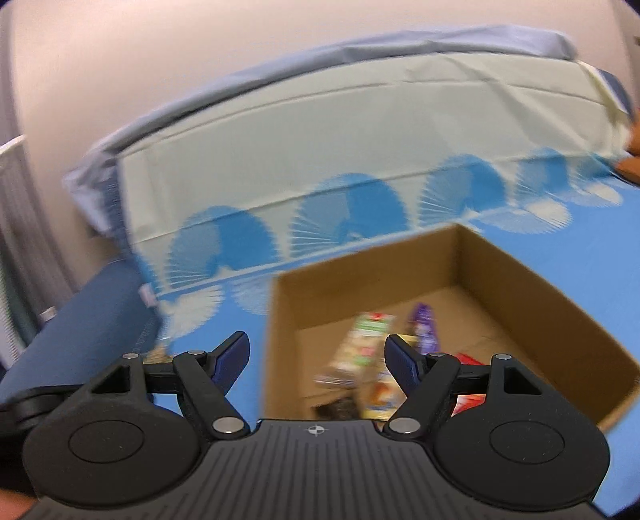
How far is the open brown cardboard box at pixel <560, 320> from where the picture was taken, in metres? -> Close to 0.212 metres.
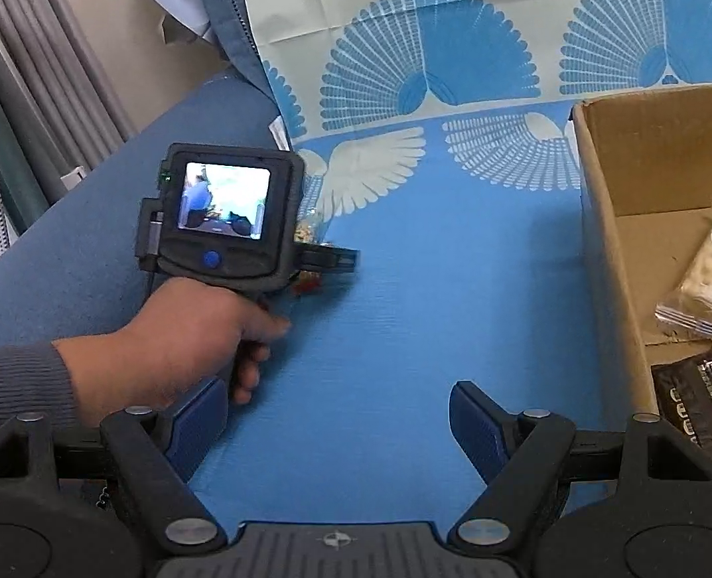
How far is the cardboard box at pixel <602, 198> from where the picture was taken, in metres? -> Close to 0.214 metres.
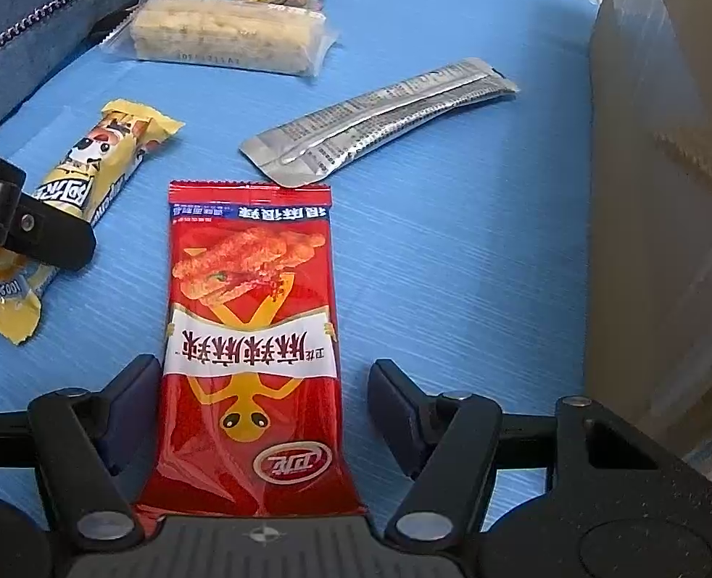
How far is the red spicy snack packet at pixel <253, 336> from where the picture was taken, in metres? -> Close to 0.149 metres.
